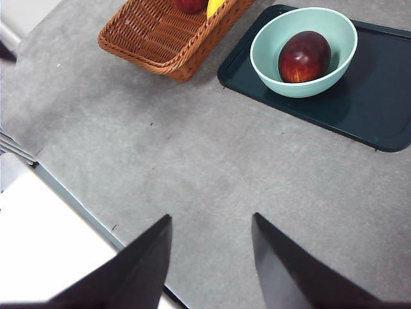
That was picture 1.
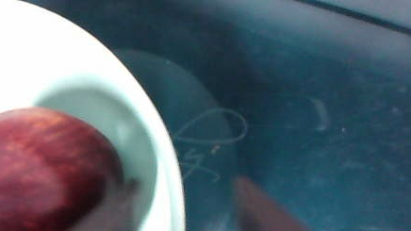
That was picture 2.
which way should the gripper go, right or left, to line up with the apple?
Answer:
left
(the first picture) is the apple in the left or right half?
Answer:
right
